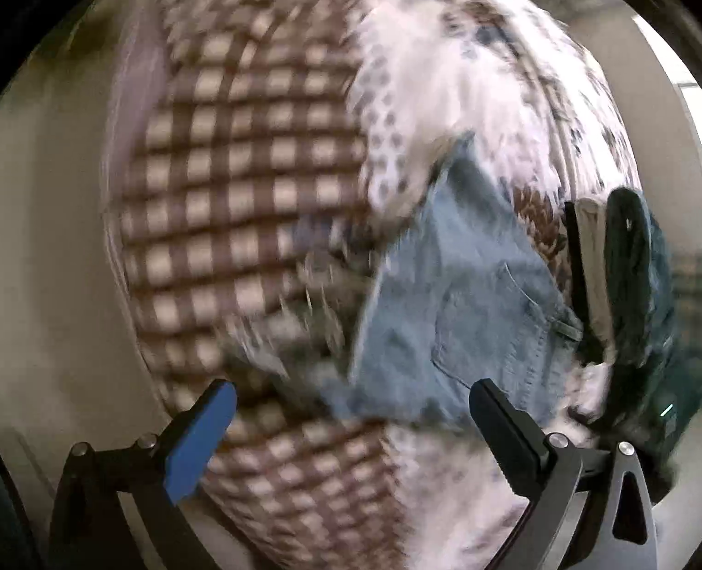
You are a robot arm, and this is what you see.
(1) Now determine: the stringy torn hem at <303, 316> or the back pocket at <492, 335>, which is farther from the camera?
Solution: the back pocket
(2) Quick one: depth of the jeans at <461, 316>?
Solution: approximately 26.8 cm
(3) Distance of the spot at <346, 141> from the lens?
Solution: approximately 22.5 cm
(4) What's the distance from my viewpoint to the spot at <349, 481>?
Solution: approximately 25.1 cm
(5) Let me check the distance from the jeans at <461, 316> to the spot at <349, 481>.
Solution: approximately 21.3 cm
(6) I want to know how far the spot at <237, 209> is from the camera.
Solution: approximately 18.9 cm
